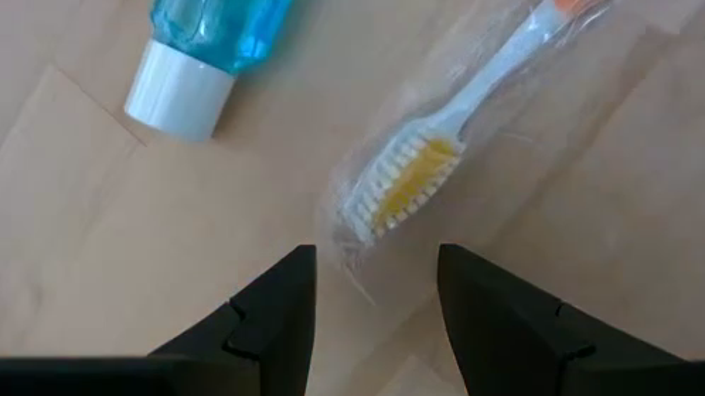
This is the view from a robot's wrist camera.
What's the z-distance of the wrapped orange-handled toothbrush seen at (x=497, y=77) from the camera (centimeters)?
10.3 centimeters
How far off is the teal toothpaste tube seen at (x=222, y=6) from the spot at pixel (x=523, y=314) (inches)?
3.4 inches
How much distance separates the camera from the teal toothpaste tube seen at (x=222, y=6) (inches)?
3.9 inches
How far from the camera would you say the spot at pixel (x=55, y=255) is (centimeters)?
13.7 centimeters
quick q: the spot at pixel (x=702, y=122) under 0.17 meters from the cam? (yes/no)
yes
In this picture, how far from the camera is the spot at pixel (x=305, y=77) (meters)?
0.115 meters
